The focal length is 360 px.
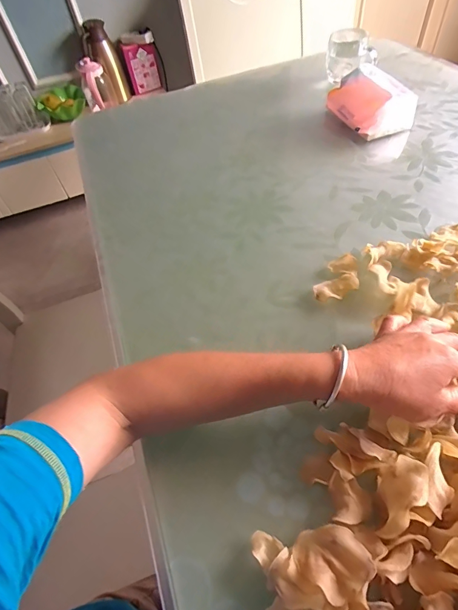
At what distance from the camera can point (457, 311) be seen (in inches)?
15.29

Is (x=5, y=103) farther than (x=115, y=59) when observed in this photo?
No

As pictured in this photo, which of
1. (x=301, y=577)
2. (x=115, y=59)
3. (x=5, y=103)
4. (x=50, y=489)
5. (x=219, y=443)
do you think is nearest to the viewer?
(x=50, y=489)

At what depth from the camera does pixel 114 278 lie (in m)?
0.49

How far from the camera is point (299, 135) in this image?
66.4 centimetres

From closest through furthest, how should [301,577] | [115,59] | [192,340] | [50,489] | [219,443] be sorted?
[50,489], [301,577], [219,443], [192,340], [115,59]

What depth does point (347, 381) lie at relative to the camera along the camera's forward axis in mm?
272

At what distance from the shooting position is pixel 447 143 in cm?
58.5

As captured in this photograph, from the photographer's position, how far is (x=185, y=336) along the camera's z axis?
1.343 ft

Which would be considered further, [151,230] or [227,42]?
[227,42]

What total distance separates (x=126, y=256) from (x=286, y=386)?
325 millimetres

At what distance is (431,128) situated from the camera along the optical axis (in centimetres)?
61.2

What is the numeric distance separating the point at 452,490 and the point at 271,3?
4.060ft

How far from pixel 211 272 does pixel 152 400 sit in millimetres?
220

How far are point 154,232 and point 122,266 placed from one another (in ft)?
0.22

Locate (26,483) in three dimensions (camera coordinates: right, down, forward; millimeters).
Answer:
(-118, 104, 207)

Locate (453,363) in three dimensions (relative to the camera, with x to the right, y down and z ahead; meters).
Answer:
(0.178, 0.046, 0.282)

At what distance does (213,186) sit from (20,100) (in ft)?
3.86

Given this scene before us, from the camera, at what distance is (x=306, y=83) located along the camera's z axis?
0.78 m

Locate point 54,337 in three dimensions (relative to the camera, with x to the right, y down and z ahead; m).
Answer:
(-0.439, 0.082, 0.896)

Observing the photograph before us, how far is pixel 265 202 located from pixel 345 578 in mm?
440

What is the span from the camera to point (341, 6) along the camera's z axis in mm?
1438

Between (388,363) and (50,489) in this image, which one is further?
(388,363)
